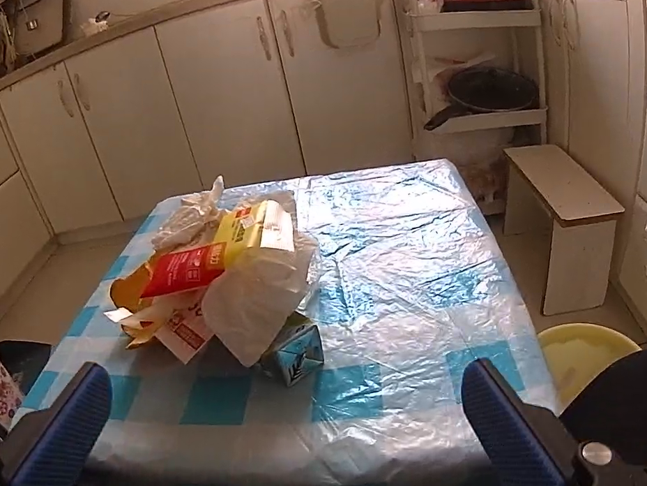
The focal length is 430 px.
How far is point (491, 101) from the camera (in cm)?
101.5
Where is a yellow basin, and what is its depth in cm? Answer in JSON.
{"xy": [587, 352], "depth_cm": 49.9}
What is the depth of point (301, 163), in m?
1.378
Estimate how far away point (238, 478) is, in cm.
27.3
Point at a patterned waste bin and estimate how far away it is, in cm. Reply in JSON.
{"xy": [7, 392], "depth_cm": 75.4}
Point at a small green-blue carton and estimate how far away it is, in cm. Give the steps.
Position in the image: (294, 359)
Edge pixels: (279, 380), (316, 325)
Span in pixels = √((316 − 279)² + (380 − 325)²) = 66 px
Physical span ≈ 5.3 cm
Depth = focal length × physical span ÷ span in pixels = 430 × 5.3 ÷ 66 = 34.5 cm
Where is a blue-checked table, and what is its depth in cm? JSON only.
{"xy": [413, 282], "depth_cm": 41.5}
